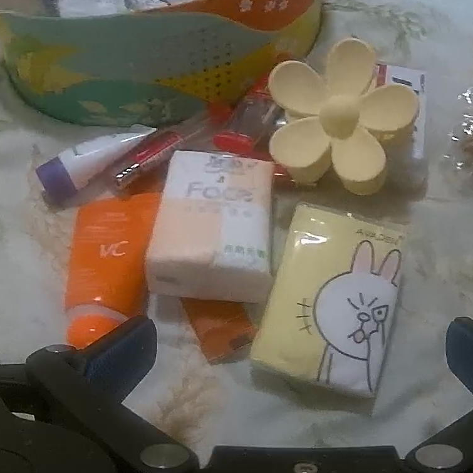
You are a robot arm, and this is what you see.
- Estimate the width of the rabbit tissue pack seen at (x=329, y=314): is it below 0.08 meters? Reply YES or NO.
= YES
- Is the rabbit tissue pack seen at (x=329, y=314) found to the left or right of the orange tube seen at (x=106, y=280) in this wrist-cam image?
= right
